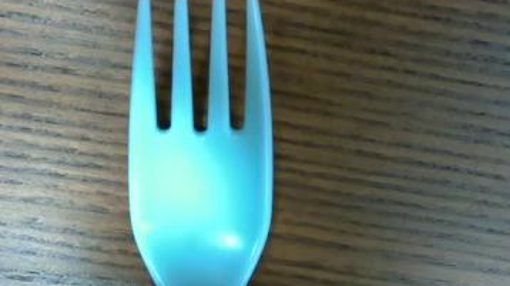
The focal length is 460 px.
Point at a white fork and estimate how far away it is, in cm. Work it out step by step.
Pixel: (200, 171)
Endpoints: (130, 199), (271, 199)
Apparent span = 271 − 130 = 141 px
Real span ≈ 2.5 cm
Distance from the camera = focal length × real span ÷ apparent span = 460 × 2.5 ÷ 141 = 8.2 cm
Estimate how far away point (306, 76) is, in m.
0.079
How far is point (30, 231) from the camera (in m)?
0.090
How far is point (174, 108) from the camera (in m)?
0.079
